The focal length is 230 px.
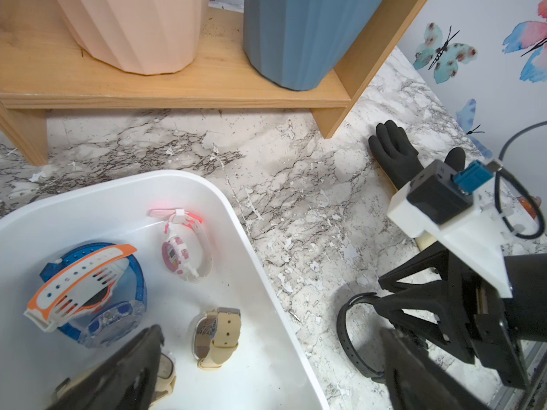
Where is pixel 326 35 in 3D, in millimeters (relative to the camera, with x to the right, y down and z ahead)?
(49, -147, 217)

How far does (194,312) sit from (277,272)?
0.092 metres

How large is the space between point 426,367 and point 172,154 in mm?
282

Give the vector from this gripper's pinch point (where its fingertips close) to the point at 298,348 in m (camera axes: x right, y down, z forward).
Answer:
(0.020, 0.047, 0.074)

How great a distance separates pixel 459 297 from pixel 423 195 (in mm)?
74

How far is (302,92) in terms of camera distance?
0.283m

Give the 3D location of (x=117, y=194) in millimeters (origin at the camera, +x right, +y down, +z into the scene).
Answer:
(-123, -7, 179)

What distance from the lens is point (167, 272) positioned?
0.212m

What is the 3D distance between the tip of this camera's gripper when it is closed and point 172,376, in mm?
127

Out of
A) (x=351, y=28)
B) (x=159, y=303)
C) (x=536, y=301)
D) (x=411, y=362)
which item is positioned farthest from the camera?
(x=351, y=28)

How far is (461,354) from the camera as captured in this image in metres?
0.165

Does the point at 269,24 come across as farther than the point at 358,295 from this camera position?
No

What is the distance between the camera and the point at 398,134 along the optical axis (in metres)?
0.414

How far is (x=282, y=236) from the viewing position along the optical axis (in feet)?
0.901

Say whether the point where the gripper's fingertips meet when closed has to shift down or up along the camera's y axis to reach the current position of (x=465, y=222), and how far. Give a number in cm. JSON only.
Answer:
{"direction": "up", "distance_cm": 4.1}

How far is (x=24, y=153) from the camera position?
20.2 cm

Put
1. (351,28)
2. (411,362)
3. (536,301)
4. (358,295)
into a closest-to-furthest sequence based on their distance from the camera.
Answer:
(411,362) < (536,301) < (351,28) < (358,295)

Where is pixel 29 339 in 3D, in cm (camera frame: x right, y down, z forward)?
(-17.6, 9.1, 16.0)

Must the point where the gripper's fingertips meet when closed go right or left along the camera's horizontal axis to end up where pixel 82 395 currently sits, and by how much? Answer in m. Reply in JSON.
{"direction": "left", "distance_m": 0.052}

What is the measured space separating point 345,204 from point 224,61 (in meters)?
0.228

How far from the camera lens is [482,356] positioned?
15.4 centimetres

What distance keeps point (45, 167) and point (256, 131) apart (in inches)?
9.30

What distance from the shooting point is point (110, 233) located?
203 mm

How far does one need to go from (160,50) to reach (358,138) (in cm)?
32.7

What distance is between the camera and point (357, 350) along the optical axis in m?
0.246

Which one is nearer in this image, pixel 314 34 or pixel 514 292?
pixel 514 292

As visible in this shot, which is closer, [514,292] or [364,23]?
[514,292]
